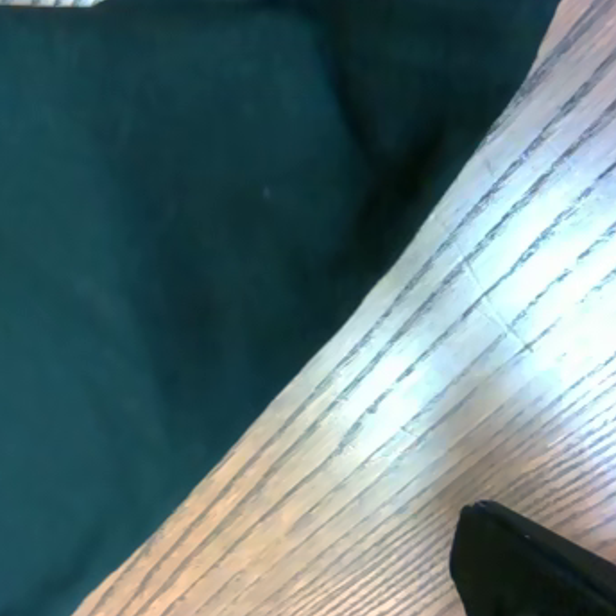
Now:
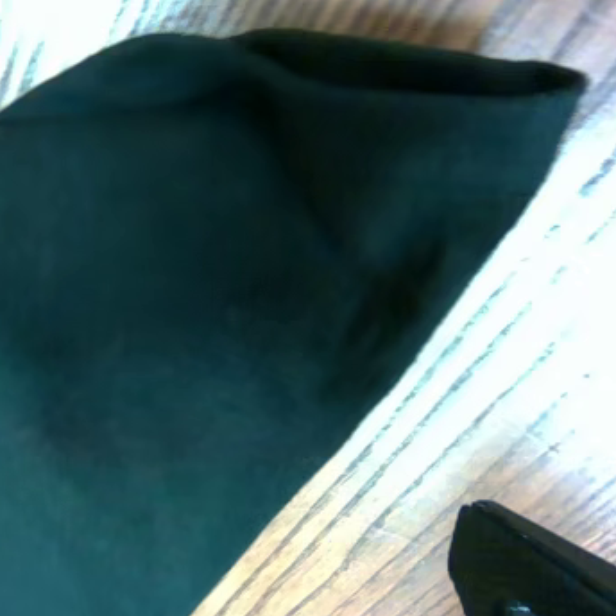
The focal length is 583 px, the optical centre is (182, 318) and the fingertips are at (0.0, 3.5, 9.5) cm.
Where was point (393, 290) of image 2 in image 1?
[400, 171]
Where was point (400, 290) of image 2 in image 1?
[406, 171]
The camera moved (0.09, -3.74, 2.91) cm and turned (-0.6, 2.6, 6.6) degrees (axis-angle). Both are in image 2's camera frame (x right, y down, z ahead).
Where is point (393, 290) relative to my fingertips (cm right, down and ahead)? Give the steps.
Same point in image 1: (400, 171)
Lens distortion: small
Corrected for the turn = (400, 171) rotated by (0.6, -2.6, -6.6) degrees = (353, 144)
Shift in y = 144 - 290 = -146 px
Pixels from centre = 144 - 318 = -174 px
Depth = (focal length * move down - pixels from centre * move ahead) / shift = (583 * (-3.74) - (-174) * 2.91) / (-146) = (-2180.42 - (-506.34)) / (-146) = -1674.08 / (-146) = 11.5 cm
Right of the camera = (x - centre x) * depth / focal length = (393 - 182) * 11.5 / 583 = 4.2 cm
Down from the camera = (y - centre y) * depth / focal length = (290 - 318) * 11.5 / 583 = -0.6 cm
From the fingertips = (right, down, depth) - fingertips = (4.2, -0.6, 11.5) - (0.0, 3.5, 9.5) = (4.2, -4.1, 2.0) cm
Between the fingers? no
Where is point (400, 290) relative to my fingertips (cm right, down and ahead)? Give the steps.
Same point in image 1: (406, 171)
Lens distortion: small
Corrected for the turn = (406, 171) rotated by (0.6, -2.6, -6.6) degrees = (358, 144)
Shift in y = 144 - 290 = -146 px
Pixels from centre = 144 - 318 = -174 px
Depth = (focal length * move down - pixels from centre * move ahead) / shift = (583 * (-3.74) - (-174) * 2.91) / (-146) = (-2180.42 - (-506.34)) / (-146) = -1674.08 / (-146) = 11.5 cm
Right of the camera = (x - centre x) * depth / focal length = (400 - 182) * 11.5 / 583 = 4.3 cm
Down from the camera = (y - centre y) * depth / focal length = (290 - 318) * 11.5 / 583 = -0.6 cm
From the fingertips = (right, down, depth) - fingertips = (4.3, -0.6, 11.5) - (0.0, 3.5, 9.5) = (4.3, -4.1, 2.0) cm
Between the fingers? no
